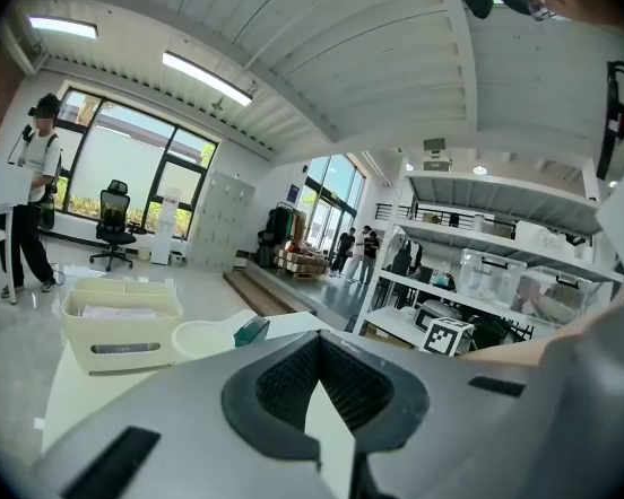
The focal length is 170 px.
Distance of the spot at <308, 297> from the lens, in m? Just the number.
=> 2.37
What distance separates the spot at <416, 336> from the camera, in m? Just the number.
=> 1.03
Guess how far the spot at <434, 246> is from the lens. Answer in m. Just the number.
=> 1.53
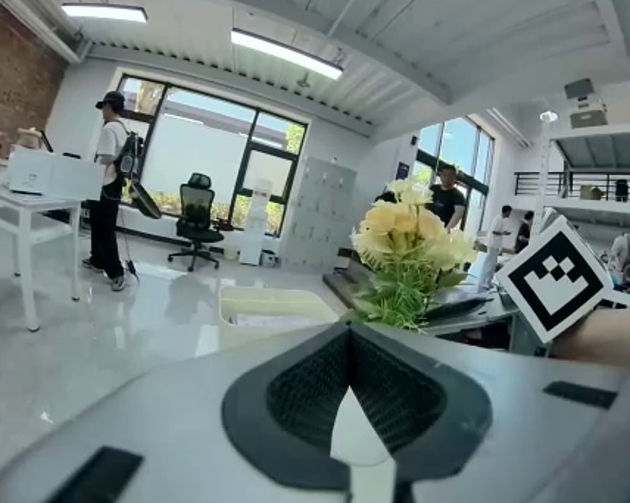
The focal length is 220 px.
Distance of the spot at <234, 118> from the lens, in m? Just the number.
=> 3.28
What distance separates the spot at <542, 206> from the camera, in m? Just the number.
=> 0.84
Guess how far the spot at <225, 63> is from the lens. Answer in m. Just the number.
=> 2.53
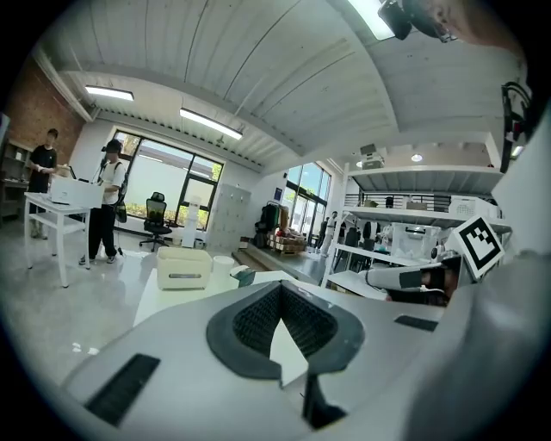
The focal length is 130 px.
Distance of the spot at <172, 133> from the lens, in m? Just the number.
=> 2.45
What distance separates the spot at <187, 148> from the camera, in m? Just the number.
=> 2.92
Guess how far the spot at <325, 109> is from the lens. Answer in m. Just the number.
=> 1.54
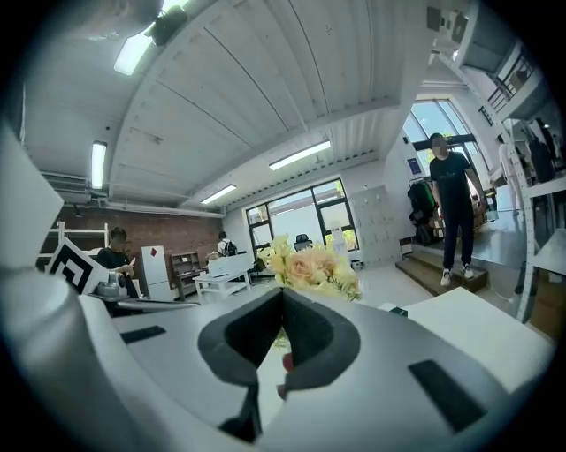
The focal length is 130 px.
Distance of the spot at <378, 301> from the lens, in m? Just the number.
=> 1.41
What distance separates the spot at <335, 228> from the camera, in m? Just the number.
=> 3.16
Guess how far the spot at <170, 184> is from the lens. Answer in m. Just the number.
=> 2.50
